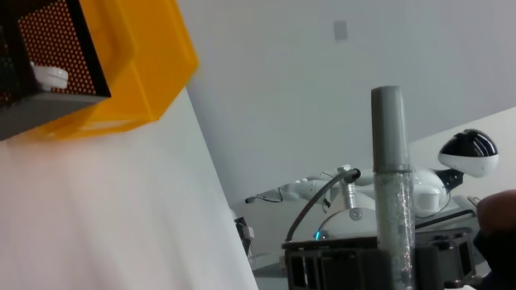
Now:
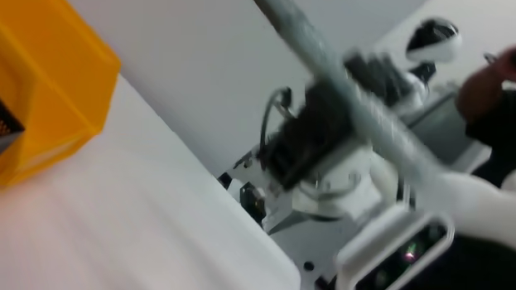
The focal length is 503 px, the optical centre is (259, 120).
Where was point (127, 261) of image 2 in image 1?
[131, 252]
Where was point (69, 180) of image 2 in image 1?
[108, 154]
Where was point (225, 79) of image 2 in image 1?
[273, 114]
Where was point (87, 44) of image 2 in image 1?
[177, 38]
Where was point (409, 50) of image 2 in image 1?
[444, 154]
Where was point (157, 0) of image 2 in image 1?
[240, 20]
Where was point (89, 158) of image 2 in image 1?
[130, 141]
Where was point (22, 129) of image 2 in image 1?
[108, 96]
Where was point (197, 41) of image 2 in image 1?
[262, 70]
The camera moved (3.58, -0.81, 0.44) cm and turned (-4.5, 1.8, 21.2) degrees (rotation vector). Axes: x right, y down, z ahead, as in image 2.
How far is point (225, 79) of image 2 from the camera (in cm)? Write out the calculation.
Same point in image 1: (273, 114)
Lens distortion: small
Without the rotation = (273, 114) rotated by (4.5, -1.8, -21.2) degrees = (247, 73)
Parallax in x = 247 - 225 = 22 px
Pixels from centre = 247 - 259 = -12 px
Depth = (focal length × move right - pixels from centre × move ahead) / parallax = (503 × 3.58 - (-12) × 0.44) / 22 = (1800.74 - (-5.28)) / 22 = 1806.02 / 22 = 82.1 cm
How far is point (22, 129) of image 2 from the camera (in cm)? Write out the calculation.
Same point in image 1: (108, 96)
Lens distortion: small
Without the rotation = (108, 96) rotated by (4.5, -1.8, -21.2) degrees = (85, 117)
Parallax in x = 85 - 22 = 63 px
Pixels from centre = 85 - 259 = -174 px
Depth = (focal length × move right - pixels from centre × move ahead) / parallax = (503 × 3.58 - (-174) × 0.44) / 63 = (1800.74 - (-76.56)) / 63 = 1877.3 / 63 = 29.8 cm
